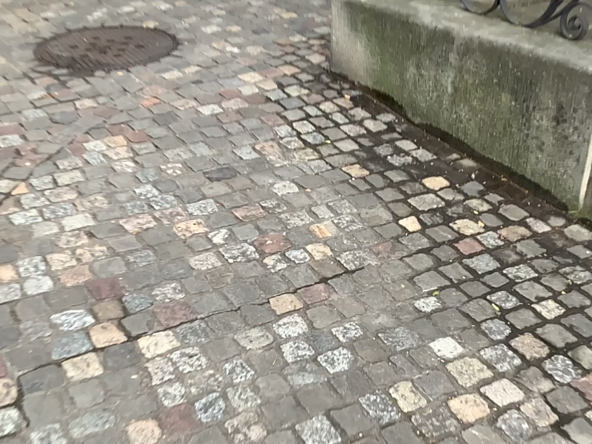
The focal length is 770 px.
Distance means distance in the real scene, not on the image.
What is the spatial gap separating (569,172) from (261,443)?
158 cm

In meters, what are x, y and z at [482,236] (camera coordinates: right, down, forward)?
(0.65, 0.05, 2.67)

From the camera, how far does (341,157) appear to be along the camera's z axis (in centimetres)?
314

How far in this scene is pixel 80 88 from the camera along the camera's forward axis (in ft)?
12.1

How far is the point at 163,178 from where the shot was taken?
295 cm

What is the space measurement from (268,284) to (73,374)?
660mm

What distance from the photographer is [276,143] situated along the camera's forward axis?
3238 millimetres

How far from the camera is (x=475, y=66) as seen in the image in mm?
3016

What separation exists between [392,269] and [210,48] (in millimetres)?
2156

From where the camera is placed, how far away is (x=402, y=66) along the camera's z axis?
340 centimetres

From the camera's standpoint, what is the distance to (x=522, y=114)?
2870mm

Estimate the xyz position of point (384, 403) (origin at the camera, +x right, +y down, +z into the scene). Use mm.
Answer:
(227, 463, 1950)

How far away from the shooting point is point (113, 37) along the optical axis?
433 cm

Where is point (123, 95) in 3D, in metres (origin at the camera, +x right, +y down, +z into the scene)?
(-0.81, -0.59, 3.63)

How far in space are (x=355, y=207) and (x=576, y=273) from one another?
797 millimetres

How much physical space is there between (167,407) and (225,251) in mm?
725

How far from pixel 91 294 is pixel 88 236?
1.12 feet

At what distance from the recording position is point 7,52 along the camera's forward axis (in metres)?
4.11
